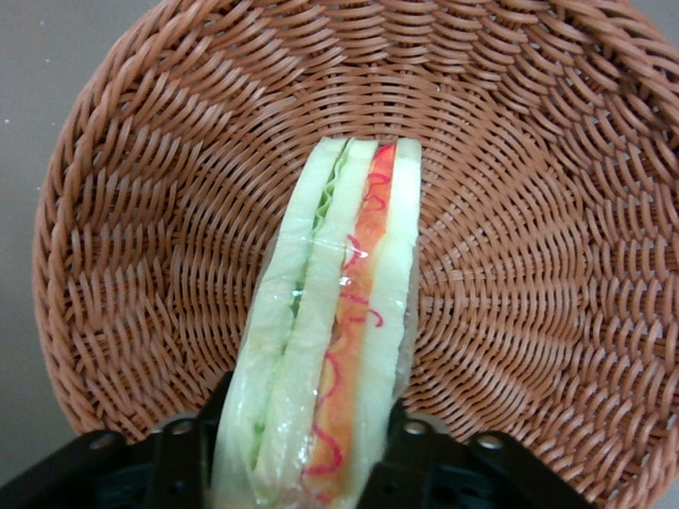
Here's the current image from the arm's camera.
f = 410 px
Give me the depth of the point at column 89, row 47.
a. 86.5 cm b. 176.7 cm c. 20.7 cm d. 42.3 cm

c

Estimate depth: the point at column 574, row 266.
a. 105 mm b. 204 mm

b

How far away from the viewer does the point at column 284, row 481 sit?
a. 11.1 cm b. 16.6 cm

a

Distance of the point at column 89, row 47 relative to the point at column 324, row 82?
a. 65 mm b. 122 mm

b

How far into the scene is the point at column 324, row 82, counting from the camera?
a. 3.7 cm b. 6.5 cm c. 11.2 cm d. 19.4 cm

d

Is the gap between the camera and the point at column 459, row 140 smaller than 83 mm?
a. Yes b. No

b

